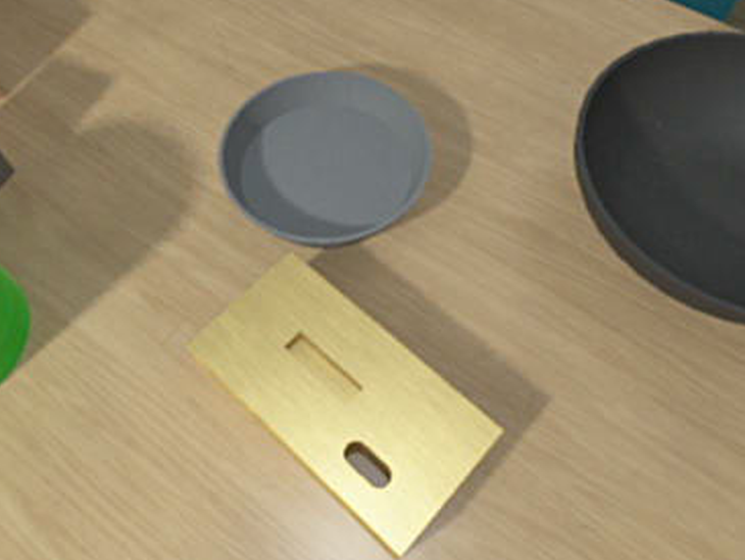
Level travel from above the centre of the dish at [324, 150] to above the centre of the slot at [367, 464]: 157 mm
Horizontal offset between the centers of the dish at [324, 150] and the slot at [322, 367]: 116 mm
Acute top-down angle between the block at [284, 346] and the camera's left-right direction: 42°
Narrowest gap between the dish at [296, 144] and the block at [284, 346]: 6 mm
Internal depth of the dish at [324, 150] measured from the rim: 17 mm
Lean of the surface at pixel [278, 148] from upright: 90°
